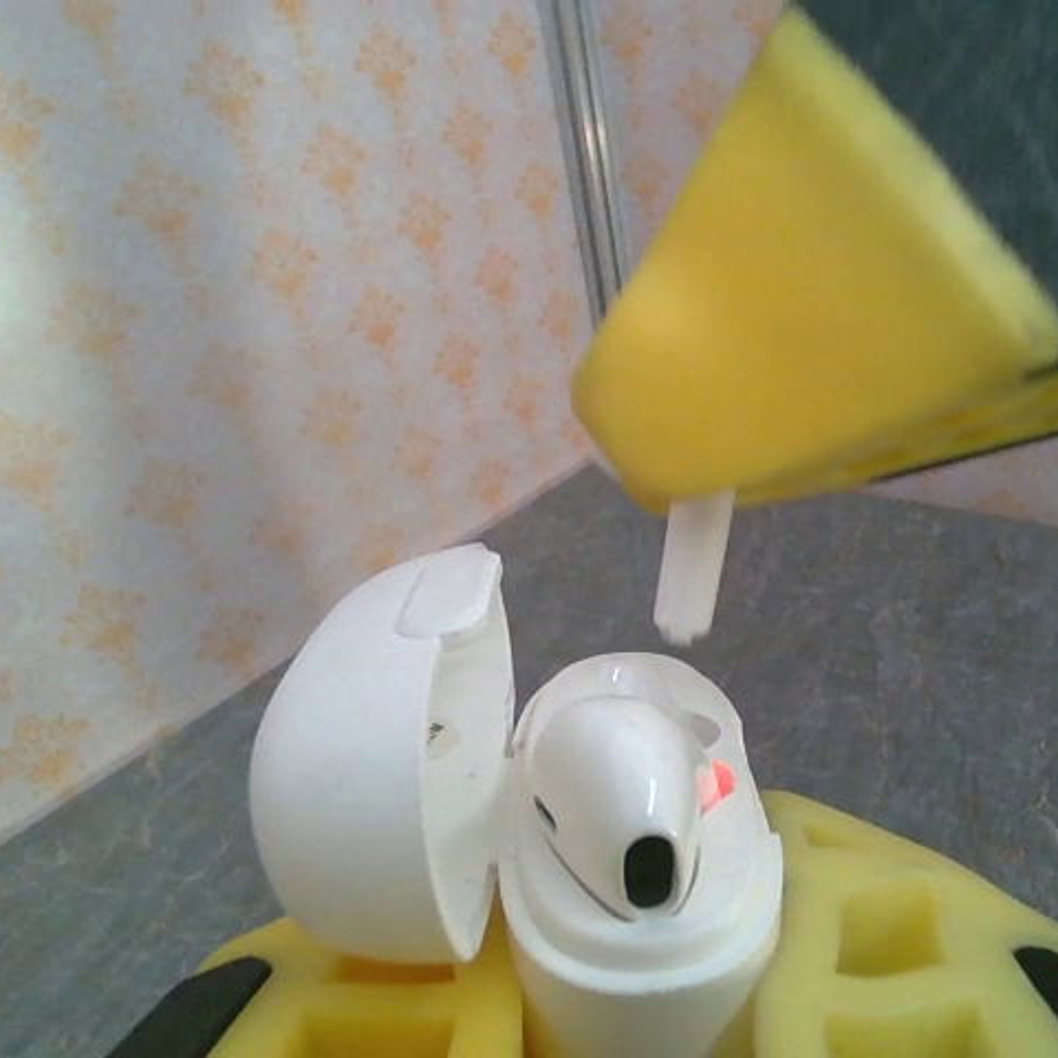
### How wide is the glossy white earbud from the gripper's point of view? No need to be exact. Tell me briefly.
Just about 12 millimeters.

### What's the 3D distance the glossy white earbud at x=613, y=765 to the lid at x=389, y=717? No need to be exact. Tell me briefly.
~15 millimeters

